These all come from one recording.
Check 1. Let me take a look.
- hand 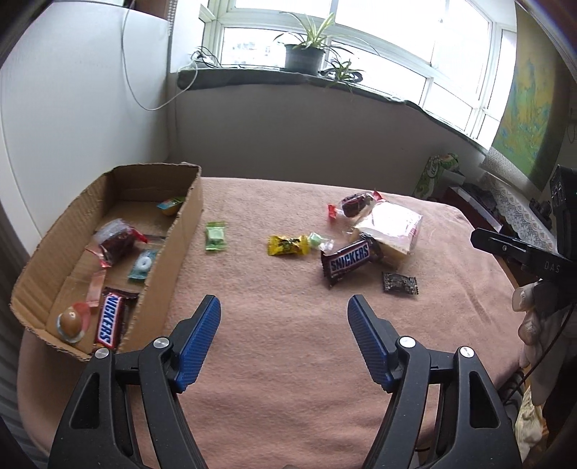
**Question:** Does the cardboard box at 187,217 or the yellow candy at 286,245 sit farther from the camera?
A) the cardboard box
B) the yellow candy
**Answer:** B

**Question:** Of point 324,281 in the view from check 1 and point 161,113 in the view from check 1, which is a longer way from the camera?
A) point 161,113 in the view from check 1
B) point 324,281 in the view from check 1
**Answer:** A

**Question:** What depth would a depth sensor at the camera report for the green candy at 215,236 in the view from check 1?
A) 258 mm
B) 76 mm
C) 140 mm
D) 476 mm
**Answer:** A

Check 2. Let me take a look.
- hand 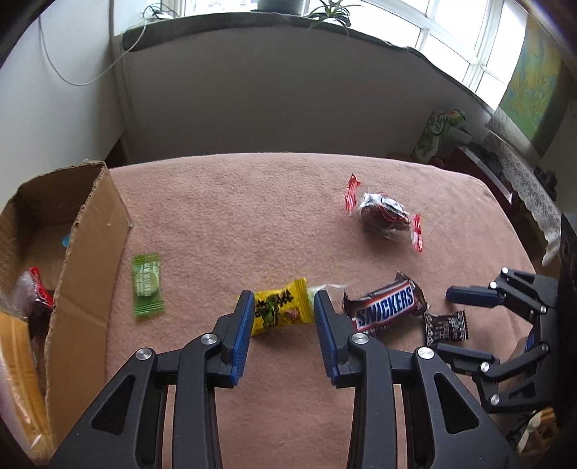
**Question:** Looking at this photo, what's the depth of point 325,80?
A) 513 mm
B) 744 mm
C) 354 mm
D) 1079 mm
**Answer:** A

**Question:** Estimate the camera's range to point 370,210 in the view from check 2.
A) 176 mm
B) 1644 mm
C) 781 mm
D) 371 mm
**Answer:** A

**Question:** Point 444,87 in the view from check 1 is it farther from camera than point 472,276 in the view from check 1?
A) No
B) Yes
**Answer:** B

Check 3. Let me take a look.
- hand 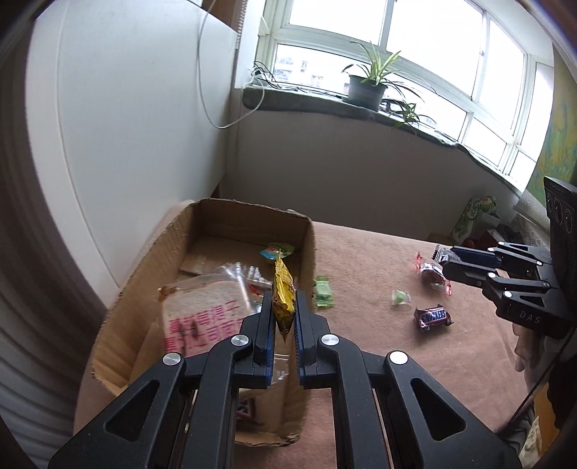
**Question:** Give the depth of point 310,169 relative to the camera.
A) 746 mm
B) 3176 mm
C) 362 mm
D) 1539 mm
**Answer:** A

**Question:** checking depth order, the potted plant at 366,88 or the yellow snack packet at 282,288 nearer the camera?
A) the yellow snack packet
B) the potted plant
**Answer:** A

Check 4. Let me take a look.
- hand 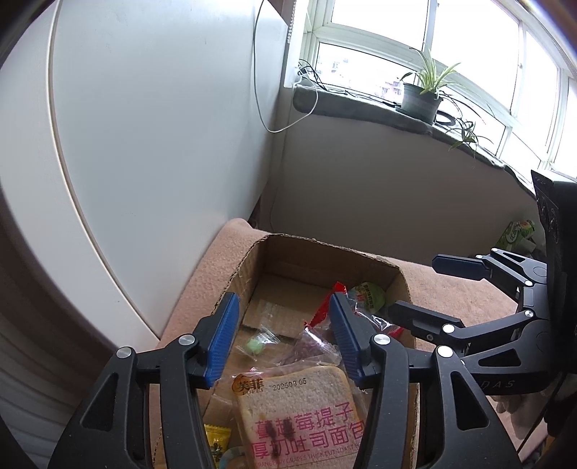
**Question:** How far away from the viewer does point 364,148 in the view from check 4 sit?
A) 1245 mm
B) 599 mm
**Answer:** B

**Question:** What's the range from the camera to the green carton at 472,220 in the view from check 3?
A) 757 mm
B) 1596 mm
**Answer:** A

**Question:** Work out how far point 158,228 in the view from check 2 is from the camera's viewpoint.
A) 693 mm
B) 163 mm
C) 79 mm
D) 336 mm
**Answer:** B

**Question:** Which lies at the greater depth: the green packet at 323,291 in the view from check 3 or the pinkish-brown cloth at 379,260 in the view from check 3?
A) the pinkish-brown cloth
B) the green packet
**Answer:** A

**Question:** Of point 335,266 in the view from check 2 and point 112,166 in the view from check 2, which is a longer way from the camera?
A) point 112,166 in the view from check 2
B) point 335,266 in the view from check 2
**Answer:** A

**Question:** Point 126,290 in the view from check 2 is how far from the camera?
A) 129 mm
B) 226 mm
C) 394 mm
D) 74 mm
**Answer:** A

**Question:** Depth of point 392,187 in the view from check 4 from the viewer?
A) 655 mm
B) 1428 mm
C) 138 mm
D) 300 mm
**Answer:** A

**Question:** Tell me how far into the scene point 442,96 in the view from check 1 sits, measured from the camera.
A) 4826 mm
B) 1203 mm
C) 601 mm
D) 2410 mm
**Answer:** B

